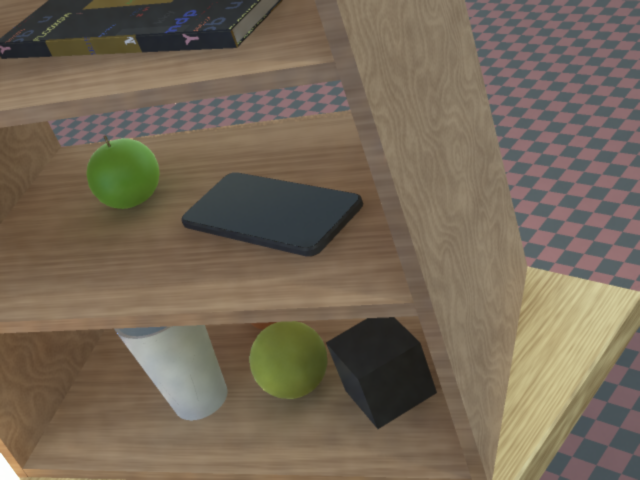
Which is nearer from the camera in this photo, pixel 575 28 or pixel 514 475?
pixel 514 475

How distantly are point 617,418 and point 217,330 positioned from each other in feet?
2.75

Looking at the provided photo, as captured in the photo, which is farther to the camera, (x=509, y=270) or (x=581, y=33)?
(x=581, y=33)

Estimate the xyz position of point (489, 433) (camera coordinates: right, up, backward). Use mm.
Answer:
(127, -145, -758)

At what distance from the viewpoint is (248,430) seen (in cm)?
85.9

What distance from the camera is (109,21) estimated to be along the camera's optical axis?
0.67 metres

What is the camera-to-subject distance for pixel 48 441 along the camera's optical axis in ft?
3.04

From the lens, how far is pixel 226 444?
854 mm

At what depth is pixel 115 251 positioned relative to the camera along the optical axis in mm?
806

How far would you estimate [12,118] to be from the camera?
2.086 feet

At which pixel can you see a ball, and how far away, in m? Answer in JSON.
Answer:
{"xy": [288, 359], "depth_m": 0.831}

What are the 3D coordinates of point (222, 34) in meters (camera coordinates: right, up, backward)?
(-0.058, 0.122, -0.599)

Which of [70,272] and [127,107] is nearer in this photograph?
[127,107]

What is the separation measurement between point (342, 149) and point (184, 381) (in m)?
0.24

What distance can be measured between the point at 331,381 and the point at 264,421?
0.221 feet

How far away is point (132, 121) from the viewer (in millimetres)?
2949

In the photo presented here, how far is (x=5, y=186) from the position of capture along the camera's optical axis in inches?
35.91

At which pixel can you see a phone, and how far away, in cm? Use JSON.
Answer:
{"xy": [273, 213], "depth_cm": 76.5}

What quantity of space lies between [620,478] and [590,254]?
1.720 feet
